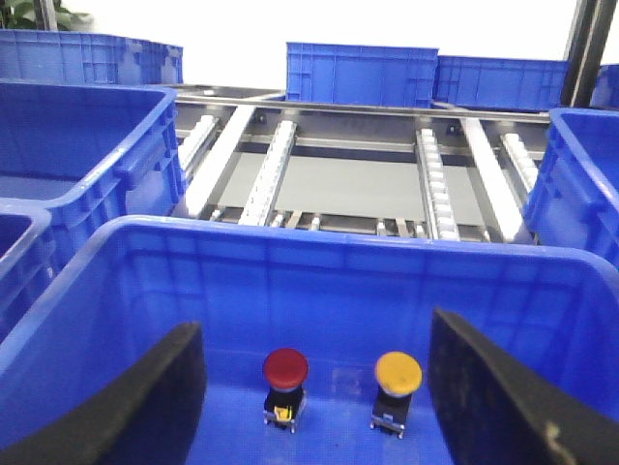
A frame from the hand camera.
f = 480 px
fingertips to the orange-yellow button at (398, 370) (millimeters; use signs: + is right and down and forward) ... [+73, +187, +235]
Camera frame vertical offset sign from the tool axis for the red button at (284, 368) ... down
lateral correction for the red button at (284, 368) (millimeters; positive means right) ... -23
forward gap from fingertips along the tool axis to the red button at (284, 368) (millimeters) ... 238
